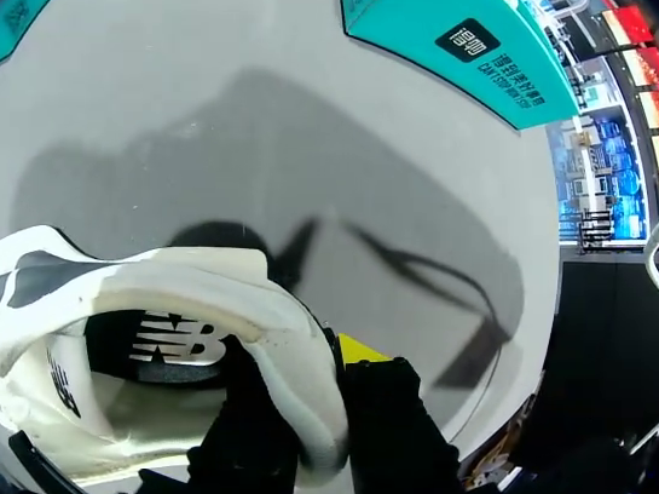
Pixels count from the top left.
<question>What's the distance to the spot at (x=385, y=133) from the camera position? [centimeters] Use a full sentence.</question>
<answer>In camera coordinates, the spot at (x=385, y=133) has a depth of 20.5 cm.</answer>
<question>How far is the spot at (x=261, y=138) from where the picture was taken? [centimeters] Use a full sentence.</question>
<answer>From where the picture was taken, the spot at (x=261, y=138) is about 16.1 cm away.</answer>
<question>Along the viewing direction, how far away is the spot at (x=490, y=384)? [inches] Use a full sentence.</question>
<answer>The z-distance from the camera to the spot at (x=490, y=384) is 12.0 in.</answer>
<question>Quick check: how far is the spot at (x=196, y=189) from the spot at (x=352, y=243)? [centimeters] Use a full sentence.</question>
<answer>The real-world distance between the spot at (x=196, y=189) and the spot at (x=352, y=243) is approximately 11.7 cm.</answer>
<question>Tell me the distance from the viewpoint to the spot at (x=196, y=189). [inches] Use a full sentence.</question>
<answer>Seen from the camera, the spot at (x=196, y=189) lies at a depth of 5.7 in.</answer>
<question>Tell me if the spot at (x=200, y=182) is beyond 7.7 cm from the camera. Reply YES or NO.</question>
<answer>YES.</answer>
